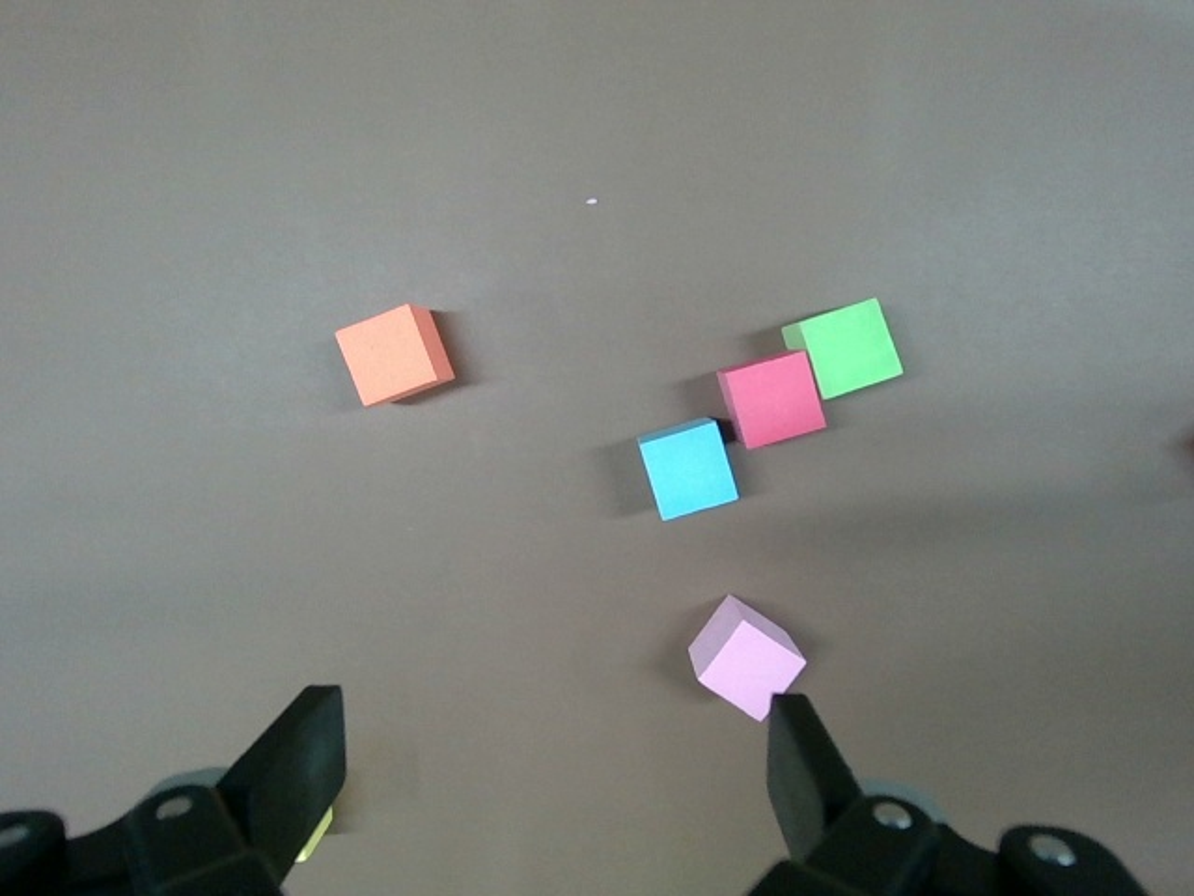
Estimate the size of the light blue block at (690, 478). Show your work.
True size ≈ 6.6 cm
Edge pixels: (675, 425), (700, 510)
Size in the image = √((700 − 675)² + (510 − 425)²) = 89 px
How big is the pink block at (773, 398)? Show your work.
True size ≈ 6.6 cm
Edge pixels: (729, 411), (815, 387)
Size in the image = √((815 − 729)² + (411 − 387)²) = 89 px
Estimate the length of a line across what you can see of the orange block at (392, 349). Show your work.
True size ≈ 6.1 cm
Edge pixels: (380, 316), (410, 394)
Size in the image = √((410 − 380)² + (394 − 316)²) = 84 px
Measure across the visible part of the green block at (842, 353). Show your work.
True size ≈ 6.0 cm
Edge pixels: (829, 312), (855, 389)
Size in the image = √((855 − 829)² + (389 − 312)²) = 81 px
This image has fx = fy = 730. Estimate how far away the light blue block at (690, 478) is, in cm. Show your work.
Depth = focal length × true size / size in the image = 730 × 6.6 / 89 = 54.1 cm
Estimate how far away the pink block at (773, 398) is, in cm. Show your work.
Depth = focal length × true size / size in the image = 730 × 6.6 / 89 = 54.1 cm
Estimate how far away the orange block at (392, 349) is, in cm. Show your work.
Depth = focal length × true size / size in the image = 730 × 6.1 / 84 = 53.0 cm
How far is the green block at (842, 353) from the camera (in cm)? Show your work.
Depth = focal length × true size / size in the image = 730 × 6.0 / 81 = 54.1 cm
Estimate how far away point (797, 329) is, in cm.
53.8
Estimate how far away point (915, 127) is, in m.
0.56
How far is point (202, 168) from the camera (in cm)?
57.9
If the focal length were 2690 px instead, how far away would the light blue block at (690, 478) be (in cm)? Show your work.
Depth = focal length × true size / size in the image = 2690 × 6.6 / 89 = 199.5 cm
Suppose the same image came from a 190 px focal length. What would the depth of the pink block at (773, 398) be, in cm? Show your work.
Depth = focal length × true size / size in the image = 190 × 6.6 / 89 = 14.1 cm
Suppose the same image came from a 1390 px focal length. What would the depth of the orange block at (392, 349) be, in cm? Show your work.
Depth = focal length × true size / size in the image = 1390 × 6.1 / 84 = 100.9 cm
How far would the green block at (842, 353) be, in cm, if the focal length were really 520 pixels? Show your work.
Depth = focal length × true size / size in the image = 520 × 6.0 / 81 = 38.5 cm
